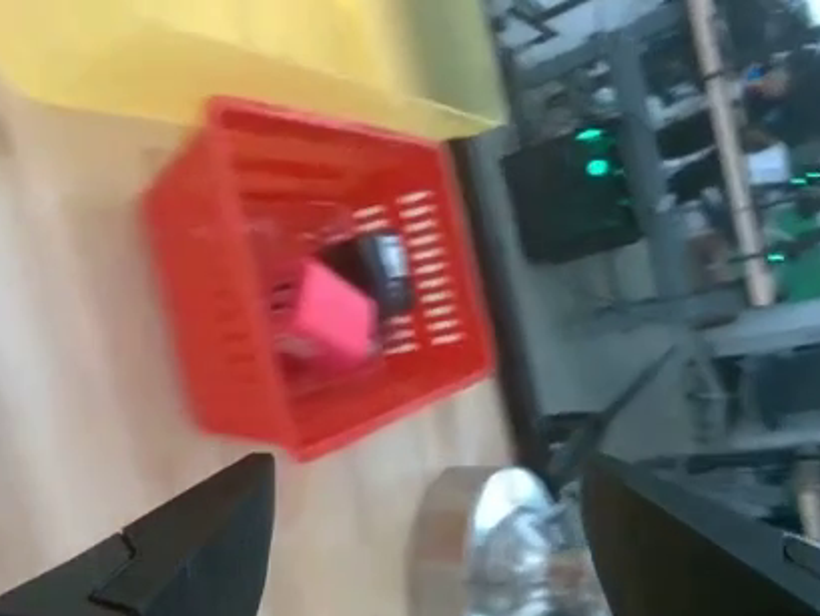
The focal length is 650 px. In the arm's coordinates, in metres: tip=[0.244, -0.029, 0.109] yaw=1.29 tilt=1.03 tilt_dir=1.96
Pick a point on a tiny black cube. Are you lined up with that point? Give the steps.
Tiny black cube: pixel (381, 269)
Where the gripper would land if lowered straight down: (38, 483)
Offset right in the picture ≈ 0.130 m
Offset up in the picture ≈ 0.097 m
Picture right, in the arm's axes = (cos(yaw), sin(yaw)) = (cos(1.29), sin(1.29)) = (0.277, 0.961)
Picture up, in the arm's axes = (-sin(yaw), cos(yaw)) = (-0.961, 0.277)
Move = offset right * picture right + offset up * picture up = 0.130 * (0.277, 0.961) + 0.097 * (-0.961, 0.277) = (-0.057, 0.152) m
Goal = tip + move = (0.244, -0.029) + (-0.057, 0.152) = (0.187, 0.123) m
Length of the move = sqrt((-0.057)^2 + 0.152^2) = 0.162 m
Lined up (within 0.02 m)? 0.162 >= 0.02, so no
